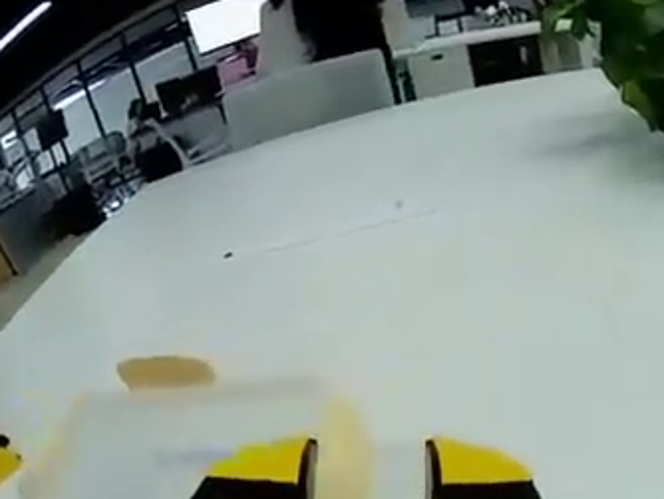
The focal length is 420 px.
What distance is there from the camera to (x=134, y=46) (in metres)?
3.89

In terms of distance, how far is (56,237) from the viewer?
4.05 metres

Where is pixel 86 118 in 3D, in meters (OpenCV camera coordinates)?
(-3.013, -1.545, 4.272)

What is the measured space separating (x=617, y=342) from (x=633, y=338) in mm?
12

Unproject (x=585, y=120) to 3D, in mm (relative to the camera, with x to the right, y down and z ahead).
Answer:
(402, -205, 555)

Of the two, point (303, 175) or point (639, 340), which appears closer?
point (639, 340)

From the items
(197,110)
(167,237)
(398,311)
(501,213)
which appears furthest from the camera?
(197,110)

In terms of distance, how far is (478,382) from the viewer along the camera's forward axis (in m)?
0.23

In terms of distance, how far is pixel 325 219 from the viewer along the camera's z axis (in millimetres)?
503

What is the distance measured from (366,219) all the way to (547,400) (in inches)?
12.01

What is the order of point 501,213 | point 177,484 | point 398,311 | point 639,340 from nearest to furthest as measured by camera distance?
point 639,340, point 177,484, point 398,311, point 501,213

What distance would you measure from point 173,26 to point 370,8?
3028 millimetres

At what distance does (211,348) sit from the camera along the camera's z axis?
343mm

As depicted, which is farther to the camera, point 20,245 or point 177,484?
point 20,245

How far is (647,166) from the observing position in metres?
0.38

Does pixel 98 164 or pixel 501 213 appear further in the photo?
pixel 98 164

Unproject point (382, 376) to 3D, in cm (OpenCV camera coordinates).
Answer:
(3.2, 8.3, 26.1)

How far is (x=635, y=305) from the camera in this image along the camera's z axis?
22.8 cm

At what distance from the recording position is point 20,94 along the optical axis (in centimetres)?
405.4

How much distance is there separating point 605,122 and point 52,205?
195.32 inches

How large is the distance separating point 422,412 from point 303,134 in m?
0.88

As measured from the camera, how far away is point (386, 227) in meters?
0.44

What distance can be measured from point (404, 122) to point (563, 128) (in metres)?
0.34
